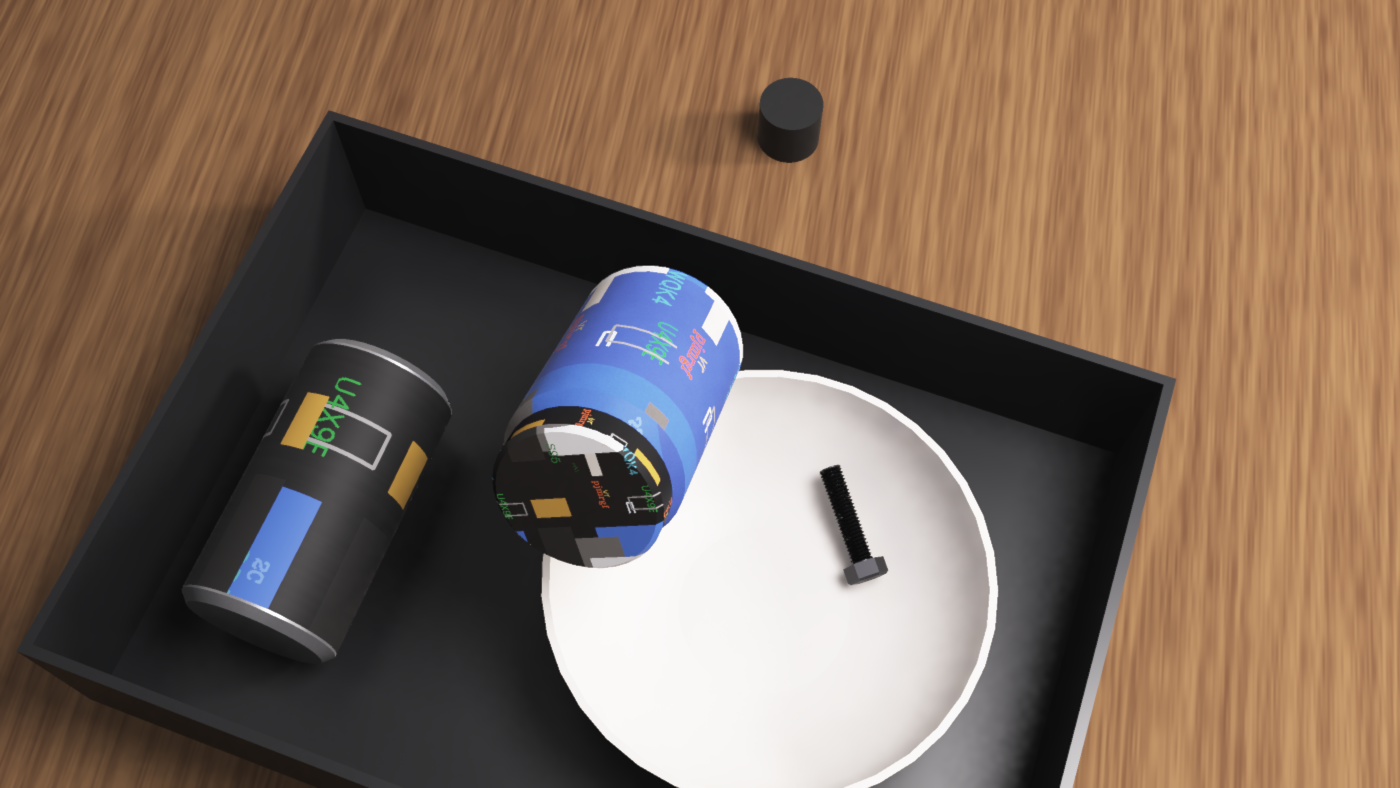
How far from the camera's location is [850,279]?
618 millimetres

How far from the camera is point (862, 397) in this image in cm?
61.8

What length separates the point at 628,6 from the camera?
0.773m

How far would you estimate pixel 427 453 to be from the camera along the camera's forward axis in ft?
2.044

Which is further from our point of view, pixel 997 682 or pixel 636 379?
pixel 997 682

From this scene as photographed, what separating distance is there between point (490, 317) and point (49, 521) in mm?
213

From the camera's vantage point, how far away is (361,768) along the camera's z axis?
60.2cm

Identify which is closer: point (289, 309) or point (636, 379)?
point (636, 379)

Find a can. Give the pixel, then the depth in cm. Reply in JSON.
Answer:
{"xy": [320, 501], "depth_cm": 58.3}

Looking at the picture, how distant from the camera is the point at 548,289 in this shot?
0.697 m

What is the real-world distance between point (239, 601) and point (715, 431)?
0.680ft

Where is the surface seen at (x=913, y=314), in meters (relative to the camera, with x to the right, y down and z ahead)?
(0.089, -0.033, 0.619)

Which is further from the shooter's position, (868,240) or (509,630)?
(868,240)

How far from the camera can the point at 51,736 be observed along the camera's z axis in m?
0.609

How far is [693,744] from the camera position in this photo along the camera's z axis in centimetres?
59.1

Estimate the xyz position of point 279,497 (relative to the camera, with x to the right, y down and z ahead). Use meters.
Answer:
(-0.165, 0.041, 0.581)

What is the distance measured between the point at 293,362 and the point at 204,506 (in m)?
0.077

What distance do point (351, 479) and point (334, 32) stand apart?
0.286m

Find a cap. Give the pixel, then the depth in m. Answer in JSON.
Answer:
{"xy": [790, 120], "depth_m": 0.709}
